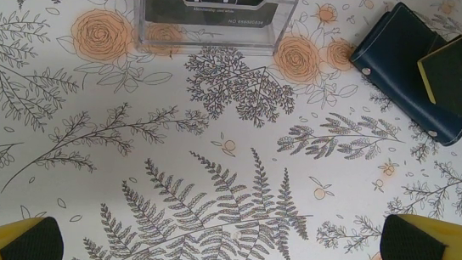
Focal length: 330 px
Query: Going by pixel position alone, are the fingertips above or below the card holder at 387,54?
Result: Below
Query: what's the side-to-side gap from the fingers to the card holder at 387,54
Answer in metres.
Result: Right 0.134 m
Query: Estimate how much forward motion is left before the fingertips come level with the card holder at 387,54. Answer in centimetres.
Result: 18.3 cm
